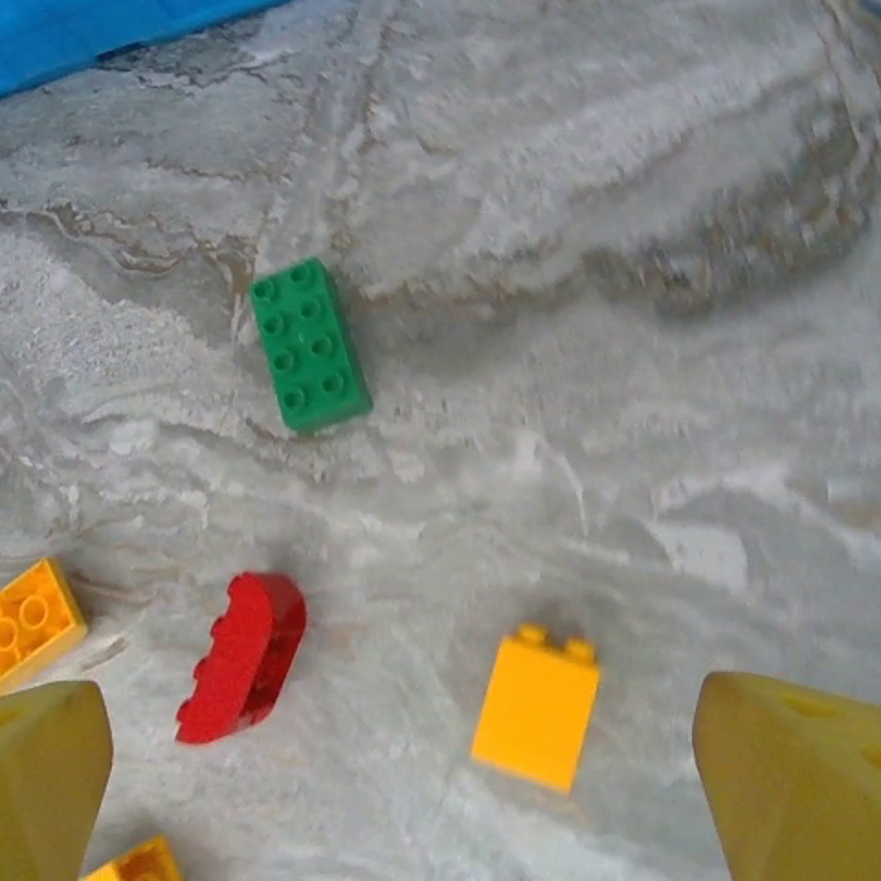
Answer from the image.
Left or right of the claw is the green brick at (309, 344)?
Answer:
Left
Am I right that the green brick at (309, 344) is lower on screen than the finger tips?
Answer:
No
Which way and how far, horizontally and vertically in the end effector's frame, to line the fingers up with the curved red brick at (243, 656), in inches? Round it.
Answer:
2in to the left, 4in down
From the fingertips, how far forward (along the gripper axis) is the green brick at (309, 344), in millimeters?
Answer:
196mm
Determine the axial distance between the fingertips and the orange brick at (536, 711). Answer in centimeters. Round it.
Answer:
9cm
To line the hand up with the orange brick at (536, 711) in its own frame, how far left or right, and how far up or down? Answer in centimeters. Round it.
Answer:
4cm to the right, 10cm down
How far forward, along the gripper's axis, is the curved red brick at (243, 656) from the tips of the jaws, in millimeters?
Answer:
123mm
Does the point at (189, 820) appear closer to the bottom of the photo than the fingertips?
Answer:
Yes
